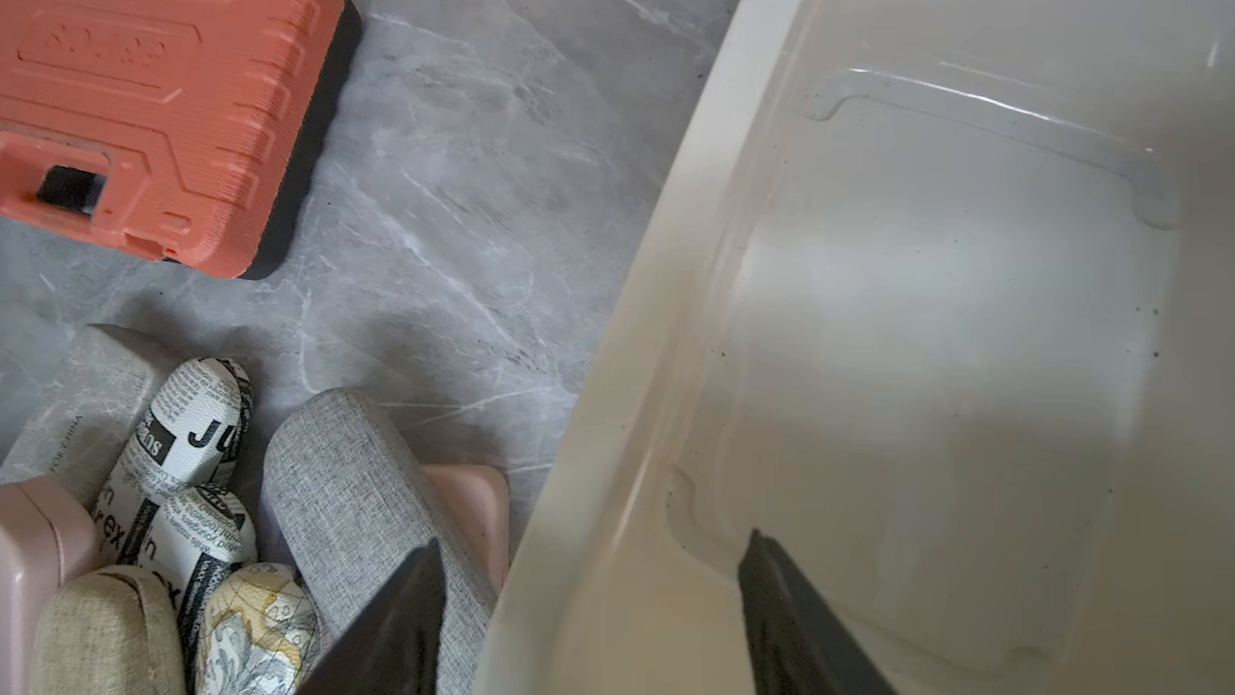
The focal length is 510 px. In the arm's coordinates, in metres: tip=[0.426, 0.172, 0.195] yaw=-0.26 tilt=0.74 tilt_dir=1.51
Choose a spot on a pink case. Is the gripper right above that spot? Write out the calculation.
Pink case: pixel (33, 535)
Spot straight below the gripper: (583, 574)
Offset right in the image ~ -0.274 m
Offset up in the image ~ -0.021 m (measured in the arm's xy plane; from this camera angle, the point appears above the landing spot)
Image right, in the arm's axes = (cos(yaw), sin(yaw)) = (cos(-0.26), sin(-0.26)) = (0.966, -0.257)
Image up, in the arm's axes = (-sin(yaw), cos(yaw)) = (0.257, 0.966)
Move = offset right * image right + offset up * image up = -0.274 * (0.966, -0.257) + (-0.021) * (0.257, 0.966) = (-0.270, 0.050) m
New position = tip + move = (0.426, 0.172) + (-0.270, 0.050) = (0.156, 0.222) m
Length of the move = sqrt((-0.270)**2 + 0.050**2) = 0.275 m
Lined up (within 0.02 m)? 0.275 >= 0.02, so no
